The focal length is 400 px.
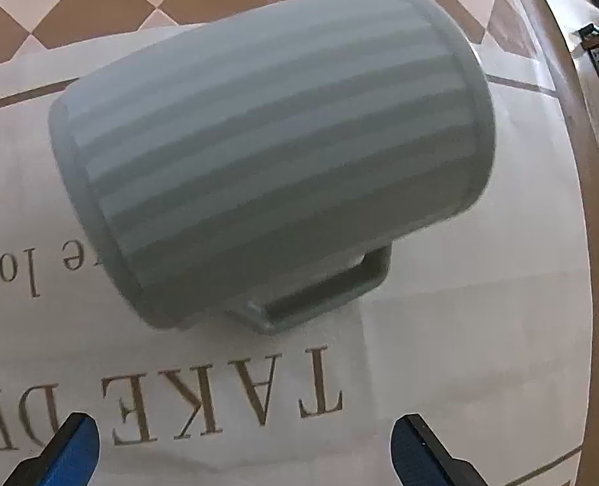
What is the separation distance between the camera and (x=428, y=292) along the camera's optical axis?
0.575 feet

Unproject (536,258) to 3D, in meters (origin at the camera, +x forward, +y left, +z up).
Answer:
(0.195, -0.131, -0.003)

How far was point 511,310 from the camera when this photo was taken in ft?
0.615

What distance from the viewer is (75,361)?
0.446 feet

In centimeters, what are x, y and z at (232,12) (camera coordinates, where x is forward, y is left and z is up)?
(16.6, 2.7, 11.0)

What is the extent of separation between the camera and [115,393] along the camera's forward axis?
0.139m

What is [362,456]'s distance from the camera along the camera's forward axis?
0.529 ft

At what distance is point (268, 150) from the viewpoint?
0.261ft

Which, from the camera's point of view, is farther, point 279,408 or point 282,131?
point 279,408

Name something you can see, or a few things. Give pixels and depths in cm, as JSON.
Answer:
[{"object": "grey ribbed mug", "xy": [274, 152], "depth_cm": 8.0}]

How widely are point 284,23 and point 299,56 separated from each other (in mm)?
11

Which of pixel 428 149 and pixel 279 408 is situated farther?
pixel 279 408

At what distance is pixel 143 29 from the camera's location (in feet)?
0.510

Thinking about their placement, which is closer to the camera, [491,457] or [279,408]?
[279,408]

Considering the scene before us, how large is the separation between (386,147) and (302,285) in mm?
79

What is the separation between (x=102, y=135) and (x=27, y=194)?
96mm

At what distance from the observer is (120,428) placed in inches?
5.41

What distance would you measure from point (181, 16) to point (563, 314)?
0.831 feet
